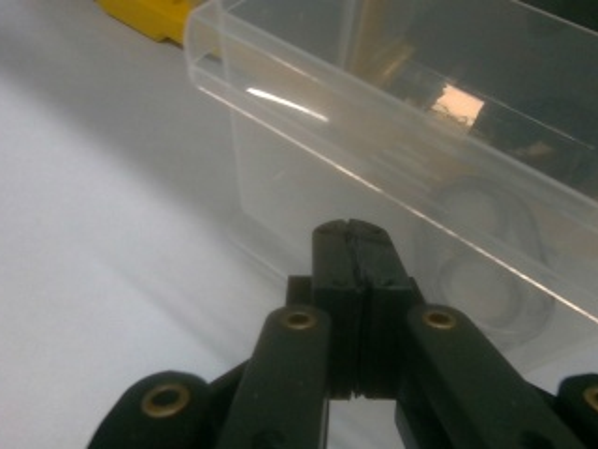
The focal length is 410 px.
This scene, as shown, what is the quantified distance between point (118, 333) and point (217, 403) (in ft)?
0.361

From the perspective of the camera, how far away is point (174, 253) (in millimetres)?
171

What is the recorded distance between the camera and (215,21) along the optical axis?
91mm

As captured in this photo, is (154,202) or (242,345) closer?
(242,345)

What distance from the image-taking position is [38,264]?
0.539 ft

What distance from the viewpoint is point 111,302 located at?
15.7 cm

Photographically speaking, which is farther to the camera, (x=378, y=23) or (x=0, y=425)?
(x=378, y=23)

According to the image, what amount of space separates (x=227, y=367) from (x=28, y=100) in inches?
7.17

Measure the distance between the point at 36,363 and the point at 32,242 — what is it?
53mm

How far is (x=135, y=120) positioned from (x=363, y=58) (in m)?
0.121

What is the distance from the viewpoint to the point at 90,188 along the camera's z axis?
0.617 ft

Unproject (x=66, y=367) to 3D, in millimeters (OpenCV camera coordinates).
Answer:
(-81, 50, 142)

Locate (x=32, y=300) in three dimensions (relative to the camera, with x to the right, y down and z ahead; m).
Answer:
(-0.101, 0.029, 0.156)

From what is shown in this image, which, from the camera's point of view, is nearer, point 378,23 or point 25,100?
point 378,23

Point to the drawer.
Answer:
[436,141]

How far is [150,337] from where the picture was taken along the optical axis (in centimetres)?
15.0

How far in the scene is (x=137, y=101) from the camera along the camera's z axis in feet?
0.733

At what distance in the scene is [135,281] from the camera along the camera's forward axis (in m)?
0.163
